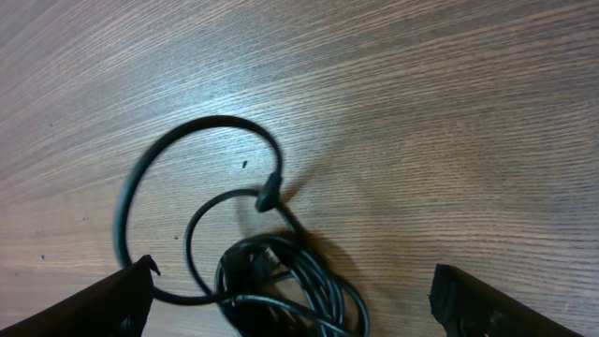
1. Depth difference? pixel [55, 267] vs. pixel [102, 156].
3.6 inches
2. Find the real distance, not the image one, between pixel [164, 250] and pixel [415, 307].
9.2 inches
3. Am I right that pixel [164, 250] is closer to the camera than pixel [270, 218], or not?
nope
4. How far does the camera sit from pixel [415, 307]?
7.9 inches
